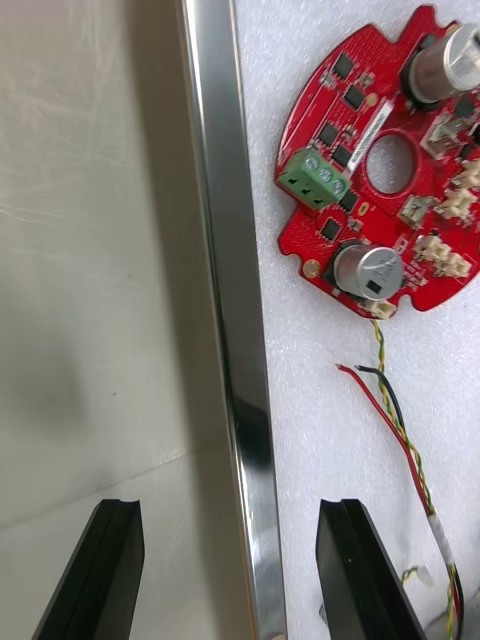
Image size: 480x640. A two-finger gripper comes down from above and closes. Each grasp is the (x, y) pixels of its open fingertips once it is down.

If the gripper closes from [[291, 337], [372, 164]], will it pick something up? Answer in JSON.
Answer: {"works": false, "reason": "misses"}

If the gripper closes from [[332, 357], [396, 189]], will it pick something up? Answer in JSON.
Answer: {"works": true}

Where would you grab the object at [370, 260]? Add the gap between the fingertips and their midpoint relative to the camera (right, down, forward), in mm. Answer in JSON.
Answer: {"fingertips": [[358, 328], [375, 213]], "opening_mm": 40, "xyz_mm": [47, -17, 138]}

